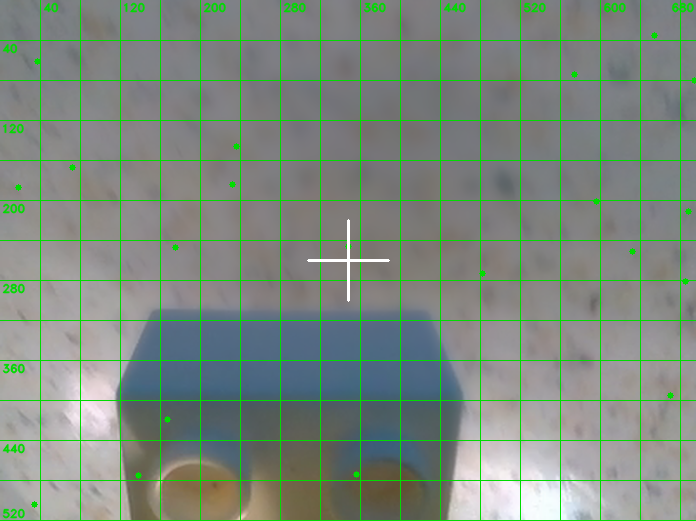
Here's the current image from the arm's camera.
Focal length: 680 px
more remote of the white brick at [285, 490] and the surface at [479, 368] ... The surface at [479, 368].
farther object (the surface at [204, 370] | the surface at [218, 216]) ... The surface at [218, 216].
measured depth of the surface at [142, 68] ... 0.129 m.
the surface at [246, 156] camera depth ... 0.131 m.
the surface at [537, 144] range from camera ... 0.130 m.
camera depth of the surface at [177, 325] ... 0.071 m.
